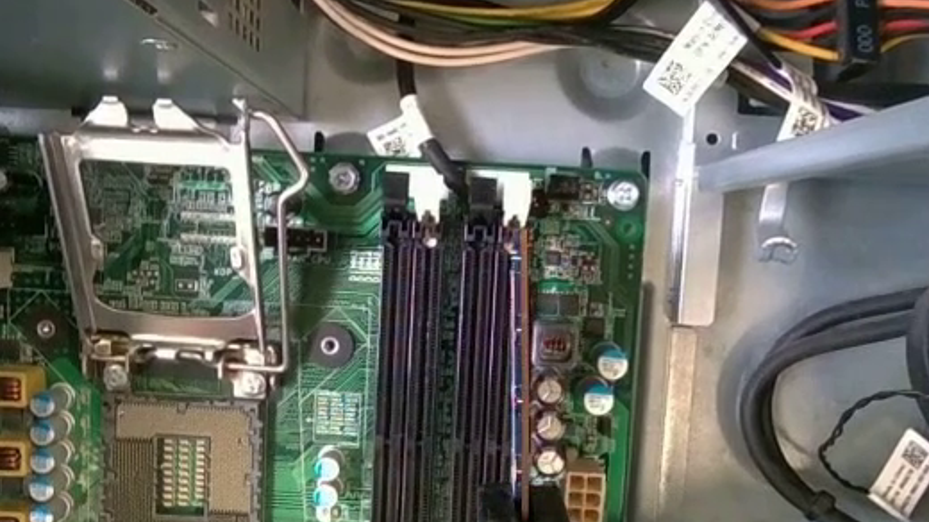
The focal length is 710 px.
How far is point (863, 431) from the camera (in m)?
0.205
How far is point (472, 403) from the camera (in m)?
0.182
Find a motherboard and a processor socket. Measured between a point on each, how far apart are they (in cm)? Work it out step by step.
Motherboard: pixel (170, 283), depth ~ 18.4 cm
Processor socket: pixel (188, 469), depth ~ 18.7 cm
Difference in the image plane ~ 5.0 cm
Depth difference = 18.7 - 18.4 = 0.3 cm
Total distance = sqrt(difference in the image plane**2 + depth difference**2) = sqrt(5.0**2 + 0.3**2) = 5.0 cm
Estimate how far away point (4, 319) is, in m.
0.185
